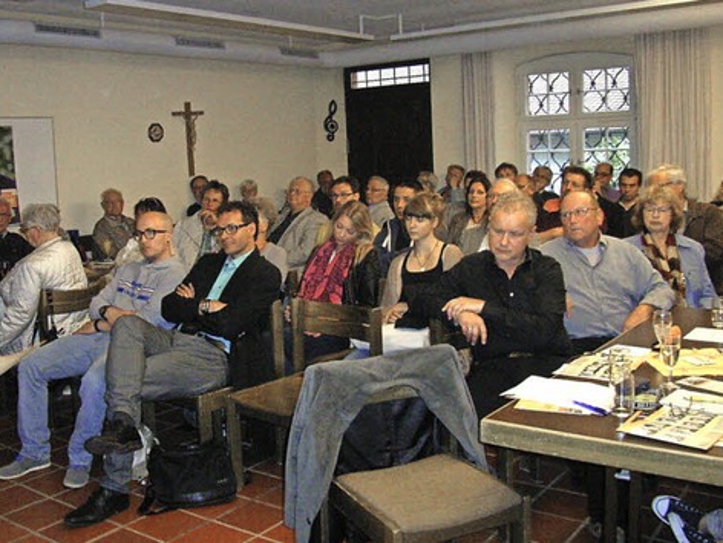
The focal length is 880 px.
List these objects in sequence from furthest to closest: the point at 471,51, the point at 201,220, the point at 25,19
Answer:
the point at 471,51 → the point at 25,19 → the point at 201,220

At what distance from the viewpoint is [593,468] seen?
137 inches

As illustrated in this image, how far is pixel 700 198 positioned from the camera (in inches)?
403

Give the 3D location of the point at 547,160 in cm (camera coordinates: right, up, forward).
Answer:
(243, 146, 1166)

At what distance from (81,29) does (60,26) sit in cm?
23

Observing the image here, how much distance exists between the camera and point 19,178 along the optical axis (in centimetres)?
884

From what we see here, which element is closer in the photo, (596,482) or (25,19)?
(596,482)

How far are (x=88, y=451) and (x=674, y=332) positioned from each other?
252cm

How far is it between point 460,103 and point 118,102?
4607 mm

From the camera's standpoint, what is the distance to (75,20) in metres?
9.30

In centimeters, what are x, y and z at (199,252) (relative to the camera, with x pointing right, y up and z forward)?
(-128, 15, 687)

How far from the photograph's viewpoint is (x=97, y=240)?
8859 millimetres

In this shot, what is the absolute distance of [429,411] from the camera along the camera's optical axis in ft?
9.93

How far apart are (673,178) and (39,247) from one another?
4.29 metres

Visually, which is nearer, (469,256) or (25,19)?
(469,256)

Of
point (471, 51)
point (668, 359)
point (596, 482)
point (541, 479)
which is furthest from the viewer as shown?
point (471, 51)

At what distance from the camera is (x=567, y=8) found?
990cm

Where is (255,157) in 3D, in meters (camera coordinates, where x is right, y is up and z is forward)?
(-1.42, 1.53, 11.68)

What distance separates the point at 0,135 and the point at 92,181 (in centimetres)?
119

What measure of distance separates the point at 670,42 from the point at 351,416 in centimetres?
877

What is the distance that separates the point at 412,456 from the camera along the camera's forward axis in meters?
3.05

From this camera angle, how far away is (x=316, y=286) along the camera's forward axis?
515cm

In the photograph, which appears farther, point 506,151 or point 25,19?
point 506,151
